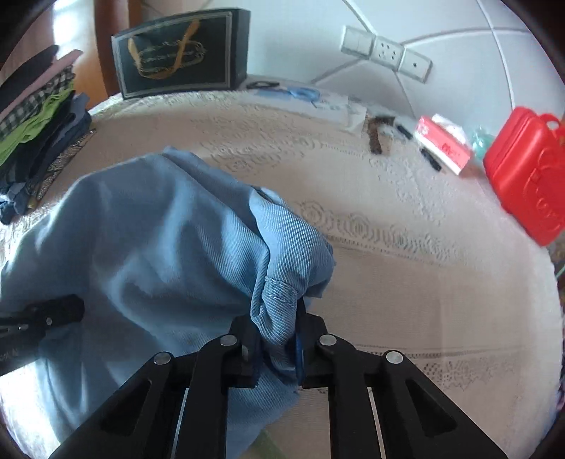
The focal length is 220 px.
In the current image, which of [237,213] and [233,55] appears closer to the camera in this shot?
[237,213]

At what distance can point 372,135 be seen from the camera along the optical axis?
0.893ft

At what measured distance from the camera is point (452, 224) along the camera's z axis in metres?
0.205

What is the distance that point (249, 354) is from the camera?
0.229ft

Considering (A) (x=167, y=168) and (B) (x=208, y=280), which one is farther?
(A) (x=167, y=168)

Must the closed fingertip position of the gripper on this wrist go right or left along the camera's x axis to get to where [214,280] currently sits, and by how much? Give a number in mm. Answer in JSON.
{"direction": "left", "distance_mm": 40}

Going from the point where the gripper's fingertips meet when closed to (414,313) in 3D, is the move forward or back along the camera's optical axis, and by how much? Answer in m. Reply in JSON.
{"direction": "forward", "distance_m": 0.028}

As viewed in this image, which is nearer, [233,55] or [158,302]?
[158,302]

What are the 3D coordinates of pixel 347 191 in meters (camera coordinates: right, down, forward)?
(0.073, -0.052, 0.217)

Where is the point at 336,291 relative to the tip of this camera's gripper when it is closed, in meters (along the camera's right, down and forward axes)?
(0.044, 0.002, 0.033)

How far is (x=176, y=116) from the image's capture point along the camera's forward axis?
25.7 cm

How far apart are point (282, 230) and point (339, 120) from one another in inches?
10.31

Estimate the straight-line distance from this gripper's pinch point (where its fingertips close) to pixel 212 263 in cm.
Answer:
4.8

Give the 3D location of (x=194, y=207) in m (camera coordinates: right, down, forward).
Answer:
(-0.057, -0.023, 0.139)

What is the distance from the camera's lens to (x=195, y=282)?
12.4 cm

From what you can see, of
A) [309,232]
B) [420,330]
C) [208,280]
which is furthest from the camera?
[420,330]

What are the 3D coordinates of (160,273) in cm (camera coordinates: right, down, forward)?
(-7.4, 2.1, 12.2)

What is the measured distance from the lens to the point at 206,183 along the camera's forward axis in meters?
0.159

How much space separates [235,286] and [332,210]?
124mm

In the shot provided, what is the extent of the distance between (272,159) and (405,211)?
157 millimetres

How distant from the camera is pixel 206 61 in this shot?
28.7cm

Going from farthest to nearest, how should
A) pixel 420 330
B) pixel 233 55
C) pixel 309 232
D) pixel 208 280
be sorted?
1. pixel 233 55
2. pixel 420 330
3. pixel 208 280
4. pixel 309 232

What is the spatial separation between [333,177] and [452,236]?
16.3 centimetres

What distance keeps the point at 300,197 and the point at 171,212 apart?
11.9cm

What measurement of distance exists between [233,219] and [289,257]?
0.052m

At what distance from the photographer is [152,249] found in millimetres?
130

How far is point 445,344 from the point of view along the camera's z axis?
0.139 metres
